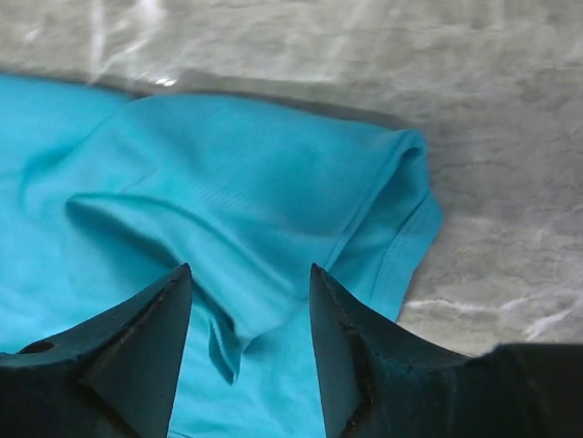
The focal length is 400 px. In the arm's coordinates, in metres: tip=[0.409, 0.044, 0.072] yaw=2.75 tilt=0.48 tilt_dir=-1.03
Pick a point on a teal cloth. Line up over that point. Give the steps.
Teal cloth: at (74, 192)
Going straight down, the gripper lands at: (276, 235)
Offset right in the picture ≈ -0.119 m
Offset up in the picture ≈ -0.007 m (measured parallel to the ground, though from here the point appears above the landing spot)
Picture right, in the arm's axes = (cos(yaw), sin(yaw)) = (cos(2.75), sin(2.75)) = (-0.924, 0.382)
Picture up, in the arm's axes = (-sin(yaw), cos(yaw)) = (-0.382, -0.924)
Move = offset right × picture right + offset up × picture up = -0.119 × (-0.924, 0.382) + (-0.007) × (-0.382, -0.924) = (0.113, -0.039) m
Target = tip + move = (0.409, 0.044) + (0.113, -0.039) = (0.522, 0.005) m
Length of the move = √(0.113² + (-0.039)²) = 0.120 m
Lined up to begin with (within 0.02 m)? 0.120 ≥ 0.02, so no
